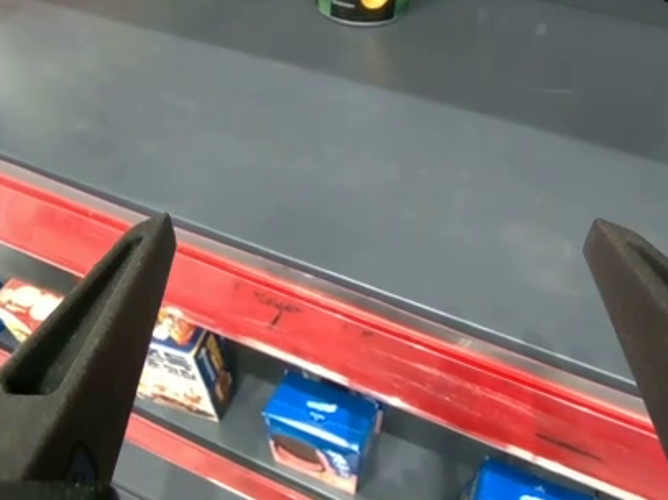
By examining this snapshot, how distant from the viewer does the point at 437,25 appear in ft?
1.19

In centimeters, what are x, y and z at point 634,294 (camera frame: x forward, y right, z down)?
(10.2, 5.8, 0.9)

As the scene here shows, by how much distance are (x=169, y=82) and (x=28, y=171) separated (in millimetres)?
93

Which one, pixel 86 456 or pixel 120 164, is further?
pixel 120 164

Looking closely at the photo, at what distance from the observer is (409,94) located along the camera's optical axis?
0.32 metres

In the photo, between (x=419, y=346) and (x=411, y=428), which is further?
(x=411, y=428)

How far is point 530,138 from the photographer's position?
0.30 meters

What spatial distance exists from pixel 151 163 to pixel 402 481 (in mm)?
416

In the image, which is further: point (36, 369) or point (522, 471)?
point (522, 471)

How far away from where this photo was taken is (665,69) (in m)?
0.34

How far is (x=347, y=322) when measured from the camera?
23.8 cm

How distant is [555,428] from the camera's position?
22.2cm

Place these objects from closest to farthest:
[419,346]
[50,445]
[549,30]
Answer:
[50,445] → [419,346] → [549,30]

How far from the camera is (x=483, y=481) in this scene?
0.43m

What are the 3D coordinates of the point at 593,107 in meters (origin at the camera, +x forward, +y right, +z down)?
(0.315, 0.154, -0.085)

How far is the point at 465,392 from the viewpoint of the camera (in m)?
0.23

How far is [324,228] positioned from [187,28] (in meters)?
0.19

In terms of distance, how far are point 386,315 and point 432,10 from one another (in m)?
0.24

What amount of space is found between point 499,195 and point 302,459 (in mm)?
361

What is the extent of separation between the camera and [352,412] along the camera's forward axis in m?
0.48

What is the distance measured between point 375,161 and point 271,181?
2.20 inches

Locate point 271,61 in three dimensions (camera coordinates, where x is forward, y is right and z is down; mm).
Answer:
(332, -38, -117)

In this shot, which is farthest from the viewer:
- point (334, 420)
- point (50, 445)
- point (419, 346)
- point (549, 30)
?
point (334, 420)
